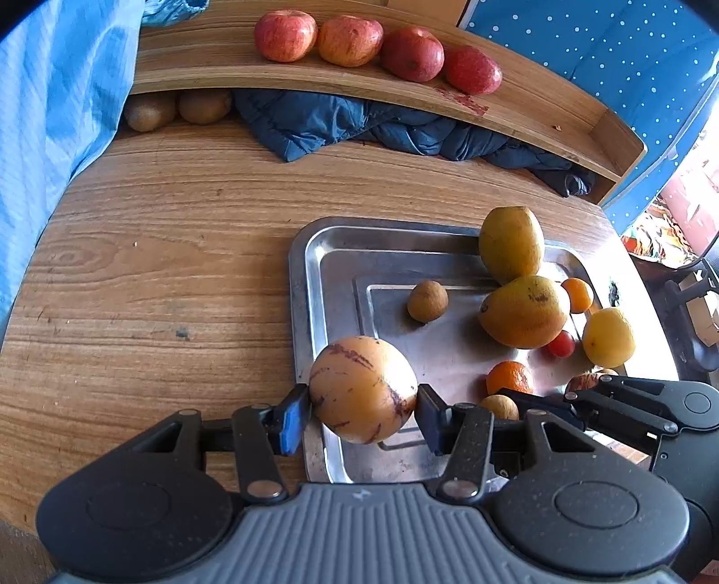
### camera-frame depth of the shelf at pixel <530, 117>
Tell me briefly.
13.4 inches or so.

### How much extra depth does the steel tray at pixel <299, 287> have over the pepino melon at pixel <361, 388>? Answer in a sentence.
The steel tray at pixel <299, 287> sits 3.1 inches further back.

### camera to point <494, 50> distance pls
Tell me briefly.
Around 11.6 inches.

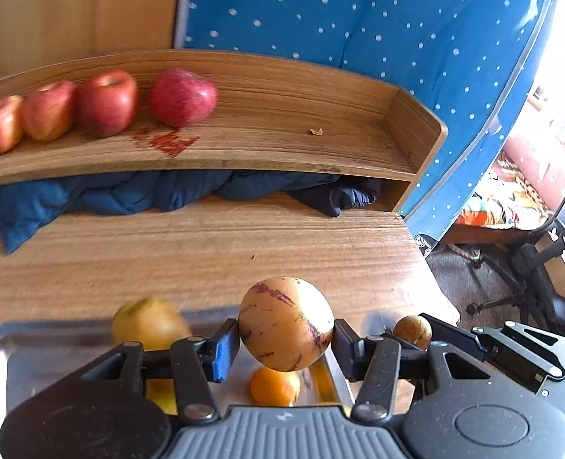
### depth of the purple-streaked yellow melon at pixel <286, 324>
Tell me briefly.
4.8 inches or so.

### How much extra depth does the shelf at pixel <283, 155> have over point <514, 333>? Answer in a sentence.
The shelf at pixel <283, 155> sits 5.8 inches further back.

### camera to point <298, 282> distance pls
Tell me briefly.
Around 5.4 inches.

